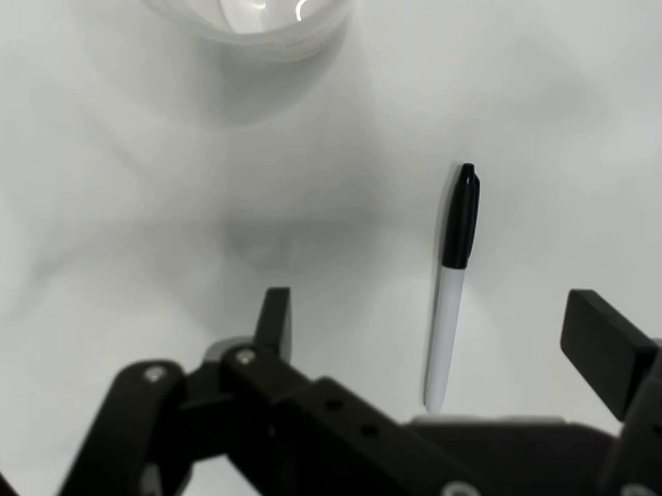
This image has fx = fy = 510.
* **depth to point <469, 370> (inches):** 11.5
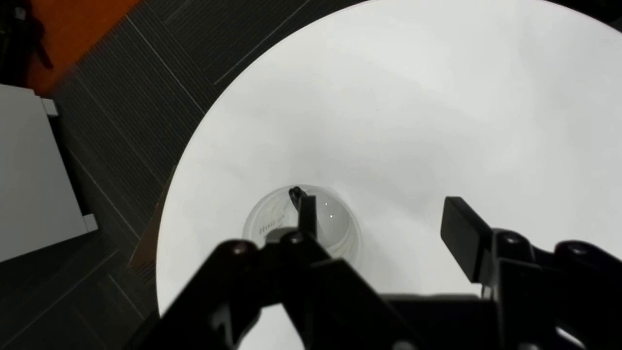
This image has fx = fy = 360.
* **depth to point <529, 20> (inches):** 13.0
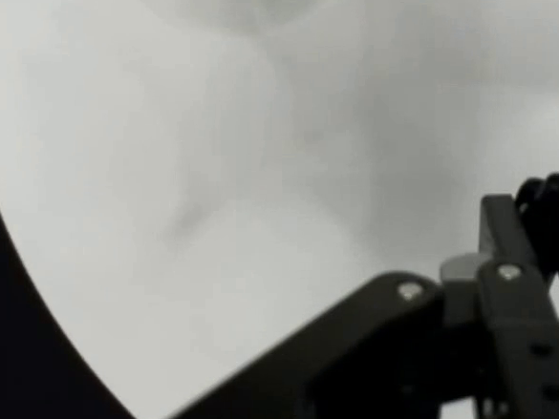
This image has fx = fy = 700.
* **depth to point <375, 122> (inches):** 14.0
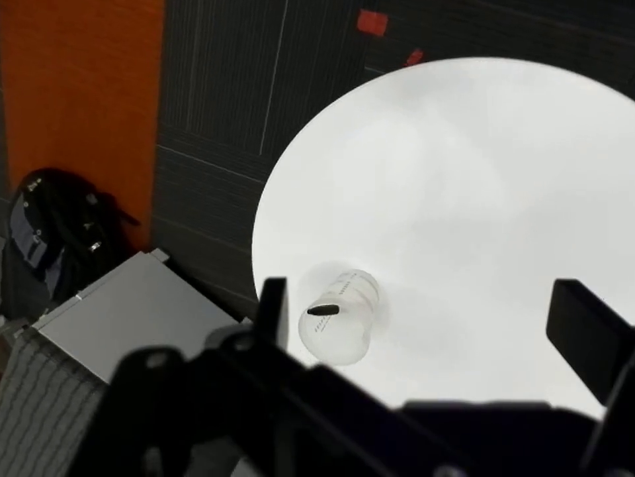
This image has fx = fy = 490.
* **depth to point <304, 154> (inches):** 24.8
